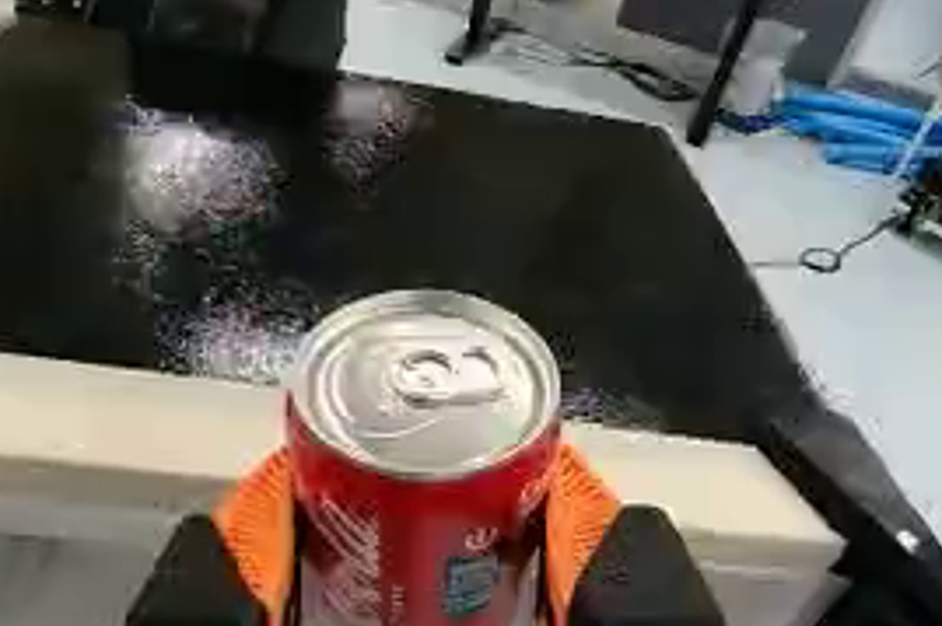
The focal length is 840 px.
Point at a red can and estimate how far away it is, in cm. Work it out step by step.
Location: (421, 400)
Endpoints: (302, 510), (537, 510)
Size in the image = 537 - 302 = 235 px
Physical size ~ 4.8 cm
Depth = focal length * physical size / size in the image = 840 * 4.8 / 235 = 17.2 cm
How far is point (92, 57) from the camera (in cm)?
53.1
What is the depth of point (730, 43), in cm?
277.9
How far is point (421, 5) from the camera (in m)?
3.452
